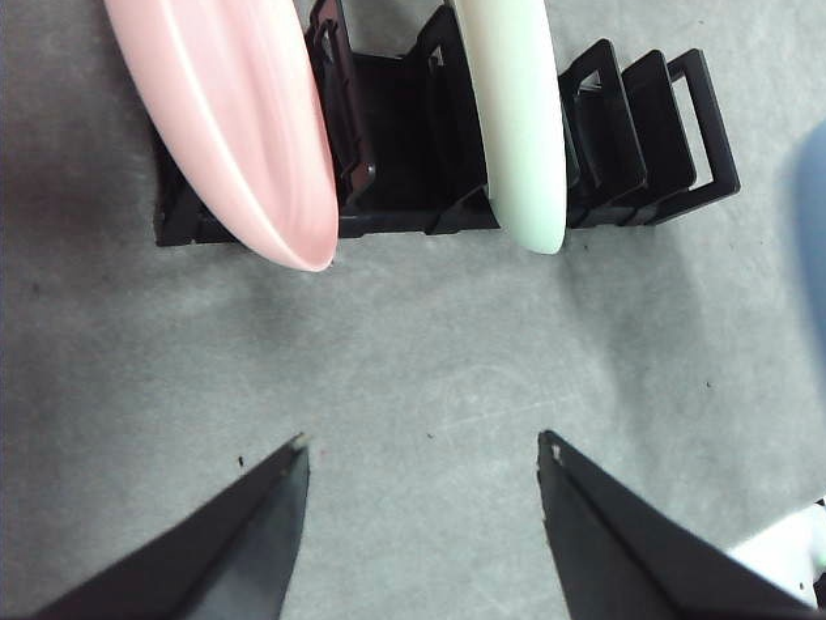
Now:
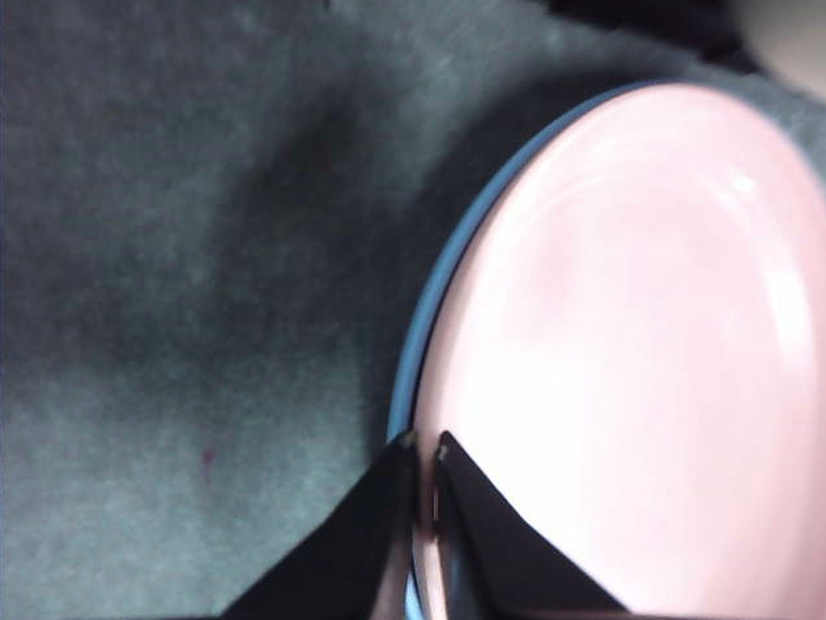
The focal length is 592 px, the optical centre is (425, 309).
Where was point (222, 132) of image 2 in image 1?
[303, 321]
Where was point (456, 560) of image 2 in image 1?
on the gripper
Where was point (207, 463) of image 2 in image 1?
[323, 454]
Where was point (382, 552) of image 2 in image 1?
on the gripper
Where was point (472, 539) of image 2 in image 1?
on the gripper
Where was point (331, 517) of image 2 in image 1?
on the gripper
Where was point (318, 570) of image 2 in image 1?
on the gripper
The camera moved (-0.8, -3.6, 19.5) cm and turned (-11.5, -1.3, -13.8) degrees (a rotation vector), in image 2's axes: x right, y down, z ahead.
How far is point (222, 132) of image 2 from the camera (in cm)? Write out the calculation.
Match in image 1: (303, 321)
Lens distortion: small
Without the rotation = (303, 321) rotated by (11.5, 1.3, 13.8) degrees = (330, 174)
Parallax in x = 330 - 222 = 108 px
Pixels from centre = 330 - 425 = -95 px
Depth = (focal length * move right - pixels from centre * move ahead) / parallax = (592 * (-0.8) - (-95) * 19.5) / 108 = (-473.6 - (-1852.5)) / 108 = 1378.9 / 108 = 12.8 cm
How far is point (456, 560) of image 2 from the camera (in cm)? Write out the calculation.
Match in image 1: it moves with the camera, so can't triangulate
Depth by eye ~ 9.1 cm
